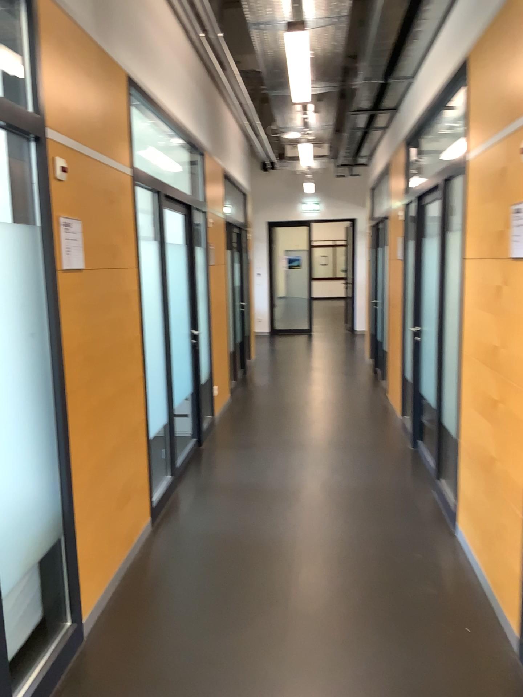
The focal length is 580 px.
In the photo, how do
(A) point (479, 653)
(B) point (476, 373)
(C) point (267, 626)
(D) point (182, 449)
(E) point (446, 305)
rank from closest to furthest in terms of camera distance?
(A) point (479, 653)
(C) point (267, 626)
(B) point (476, 373)
(E) point (446, 305)
(D) point (182, 449)

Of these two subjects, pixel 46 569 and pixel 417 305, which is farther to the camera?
pixel 417 305

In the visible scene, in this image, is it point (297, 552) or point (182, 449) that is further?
point (182, 449)

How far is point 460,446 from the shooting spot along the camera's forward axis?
3125mm

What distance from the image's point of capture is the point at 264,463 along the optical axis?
457cm

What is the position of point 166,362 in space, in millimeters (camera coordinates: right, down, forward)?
(-649, 147, 3990)

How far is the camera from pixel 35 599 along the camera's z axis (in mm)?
2170

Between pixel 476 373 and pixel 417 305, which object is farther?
pixel 417 305

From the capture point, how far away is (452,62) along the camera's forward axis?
3.61 meters

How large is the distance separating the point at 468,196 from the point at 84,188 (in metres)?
1.87

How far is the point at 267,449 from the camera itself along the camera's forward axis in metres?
4.88

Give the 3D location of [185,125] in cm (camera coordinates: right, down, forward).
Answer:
(-58, -166, 447)

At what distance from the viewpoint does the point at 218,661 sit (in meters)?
2.32

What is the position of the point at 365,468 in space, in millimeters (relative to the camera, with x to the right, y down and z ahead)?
(787, 959, 4355)

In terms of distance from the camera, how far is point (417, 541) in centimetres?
322

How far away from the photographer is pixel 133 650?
7.84 feet

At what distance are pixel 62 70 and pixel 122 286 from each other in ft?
3.49

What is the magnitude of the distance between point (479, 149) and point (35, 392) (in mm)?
2256

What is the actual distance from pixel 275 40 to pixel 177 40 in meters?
0.79

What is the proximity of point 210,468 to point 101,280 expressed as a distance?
2.21m

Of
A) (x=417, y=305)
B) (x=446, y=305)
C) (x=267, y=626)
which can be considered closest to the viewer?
(x=267, y=626)

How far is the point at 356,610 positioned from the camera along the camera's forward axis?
2615 mm

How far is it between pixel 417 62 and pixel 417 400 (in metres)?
2.63
